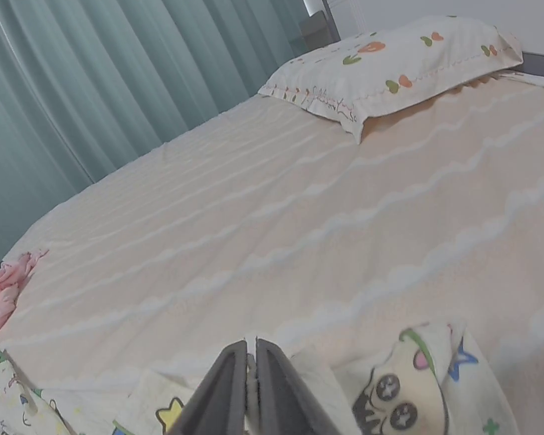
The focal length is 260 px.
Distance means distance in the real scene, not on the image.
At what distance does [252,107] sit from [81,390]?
89.5 cm

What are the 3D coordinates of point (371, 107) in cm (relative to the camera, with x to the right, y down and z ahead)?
(14.1, -15.1, 33.2)

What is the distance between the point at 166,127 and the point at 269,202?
1.344 metres

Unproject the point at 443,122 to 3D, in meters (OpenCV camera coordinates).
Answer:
(0.231, -0.124, 0.300)

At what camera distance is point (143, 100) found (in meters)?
1.281

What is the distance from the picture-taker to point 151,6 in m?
1.035

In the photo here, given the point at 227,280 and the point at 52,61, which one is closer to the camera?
the point at 227,280

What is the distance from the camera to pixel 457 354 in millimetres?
103

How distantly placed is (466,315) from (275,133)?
0.463 m

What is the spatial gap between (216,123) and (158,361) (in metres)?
0.898

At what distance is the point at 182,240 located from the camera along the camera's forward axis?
31.8cm

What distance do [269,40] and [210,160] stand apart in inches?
46.47

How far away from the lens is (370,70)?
352 millimetres

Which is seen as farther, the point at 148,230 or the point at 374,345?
the point at 148,230

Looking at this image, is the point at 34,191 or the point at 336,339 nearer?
the point at 336,339

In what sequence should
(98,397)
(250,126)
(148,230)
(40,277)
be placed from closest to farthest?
(98,397) < (148,230) < (40,277) < (250,126)

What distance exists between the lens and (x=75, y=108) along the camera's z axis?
47.14 inches

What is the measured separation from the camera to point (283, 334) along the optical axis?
6.52 inches

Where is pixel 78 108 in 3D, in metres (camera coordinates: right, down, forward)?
(-1.141, -0.652, 1.202)

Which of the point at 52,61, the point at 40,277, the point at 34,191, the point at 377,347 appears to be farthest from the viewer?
the point at 34,191

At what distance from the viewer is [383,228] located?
206 millimetres

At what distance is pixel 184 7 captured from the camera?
1.081 m

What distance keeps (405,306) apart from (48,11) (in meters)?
1.935
